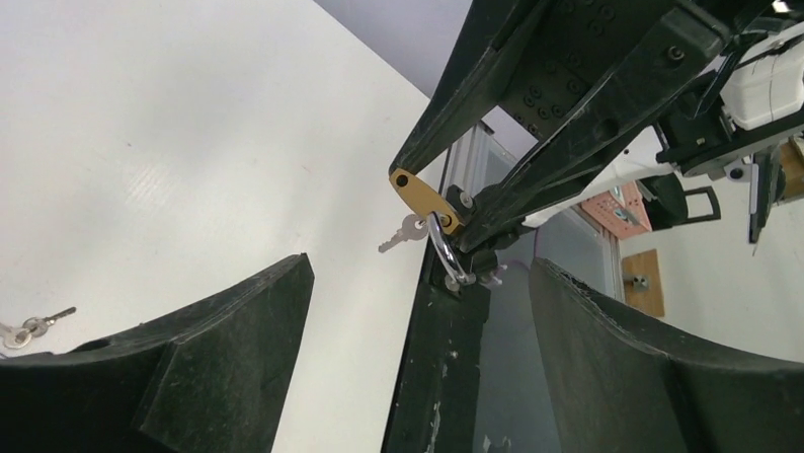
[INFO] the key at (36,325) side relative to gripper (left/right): left
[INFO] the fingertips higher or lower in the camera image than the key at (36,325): higher
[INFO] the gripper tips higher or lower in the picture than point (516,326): higher
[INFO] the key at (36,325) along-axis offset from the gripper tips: 6.2 centimetres
